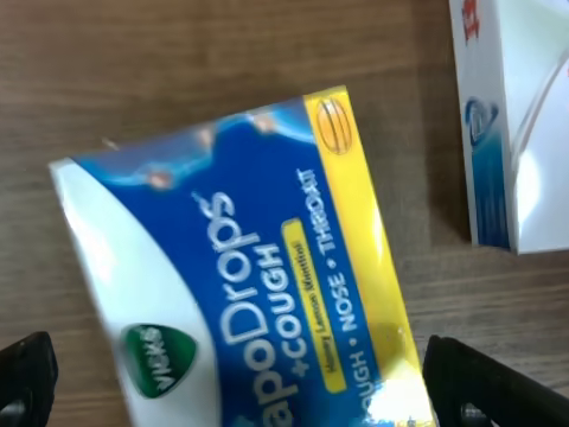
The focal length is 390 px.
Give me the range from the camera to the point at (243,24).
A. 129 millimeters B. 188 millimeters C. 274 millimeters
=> A
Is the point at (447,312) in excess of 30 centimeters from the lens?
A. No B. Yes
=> A
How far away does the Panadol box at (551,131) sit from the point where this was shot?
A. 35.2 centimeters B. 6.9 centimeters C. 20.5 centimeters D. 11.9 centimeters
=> D
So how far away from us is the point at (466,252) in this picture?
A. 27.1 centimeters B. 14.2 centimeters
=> B
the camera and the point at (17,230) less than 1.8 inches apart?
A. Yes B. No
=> B
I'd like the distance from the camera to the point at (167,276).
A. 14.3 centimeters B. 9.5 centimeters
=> B
